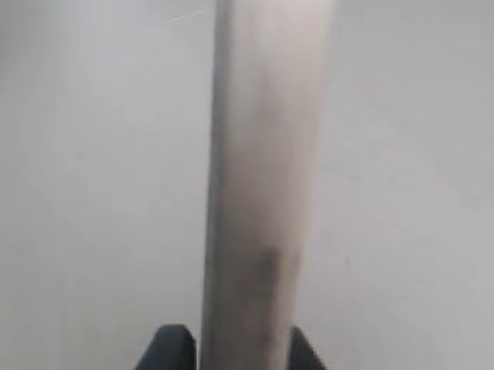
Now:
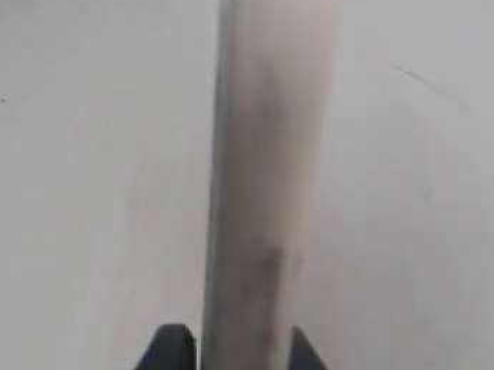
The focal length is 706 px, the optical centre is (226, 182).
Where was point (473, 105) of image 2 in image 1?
[359, 171]
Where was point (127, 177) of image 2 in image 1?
[54, 325]
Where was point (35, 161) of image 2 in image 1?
out of view
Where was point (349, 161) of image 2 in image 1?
hidden
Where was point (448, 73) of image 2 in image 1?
[328, 149]
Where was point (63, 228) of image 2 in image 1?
out of view
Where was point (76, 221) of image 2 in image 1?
out of view
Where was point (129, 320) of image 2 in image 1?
out of view
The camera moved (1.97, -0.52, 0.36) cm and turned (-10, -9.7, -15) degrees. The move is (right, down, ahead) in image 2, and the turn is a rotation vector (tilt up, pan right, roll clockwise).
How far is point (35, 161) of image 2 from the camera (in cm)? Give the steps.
Same point in image 1: out of view, so can't triangulate
Estimated depth ≈ 39.3 cm
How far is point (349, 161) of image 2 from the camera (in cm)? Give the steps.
Same point in image 1: hidden, so can't triangulate
Estimated depth ≈ 35.7 cm
